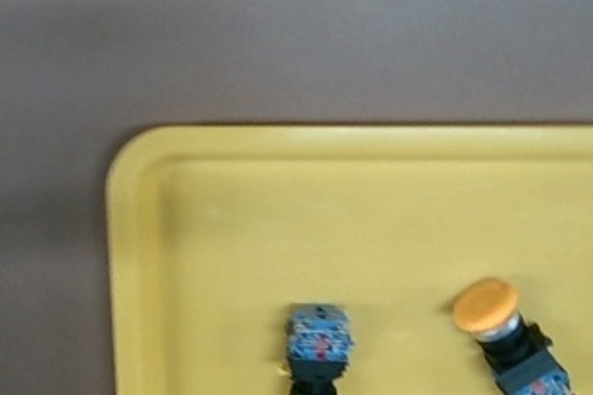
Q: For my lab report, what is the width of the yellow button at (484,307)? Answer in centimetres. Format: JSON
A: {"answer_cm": 3.6}
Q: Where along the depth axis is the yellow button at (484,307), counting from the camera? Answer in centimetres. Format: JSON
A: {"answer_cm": 42.2}
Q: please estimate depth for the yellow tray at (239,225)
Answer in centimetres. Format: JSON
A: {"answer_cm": 43.5}
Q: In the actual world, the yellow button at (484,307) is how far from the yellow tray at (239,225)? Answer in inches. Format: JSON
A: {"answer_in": 5.7}
